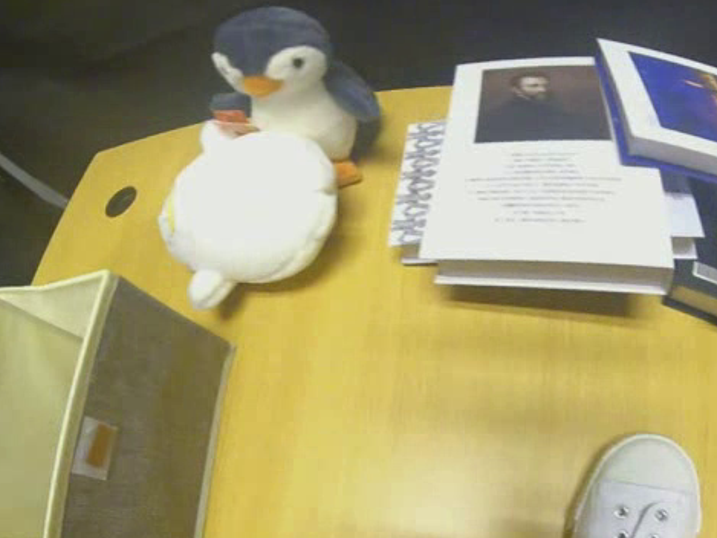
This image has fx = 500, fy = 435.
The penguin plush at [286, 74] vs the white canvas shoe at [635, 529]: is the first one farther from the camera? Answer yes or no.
yes
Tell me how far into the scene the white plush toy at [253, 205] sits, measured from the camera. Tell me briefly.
Approximately 402 mm.
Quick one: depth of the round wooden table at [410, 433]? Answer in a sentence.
The camera is 353 mm from the round wooden table at [410, 433].
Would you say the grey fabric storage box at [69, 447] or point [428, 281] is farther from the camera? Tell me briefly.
I think point [428, 281].
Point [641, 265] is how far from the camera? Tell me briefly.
Point [641, 265] sits about 277 mm away.
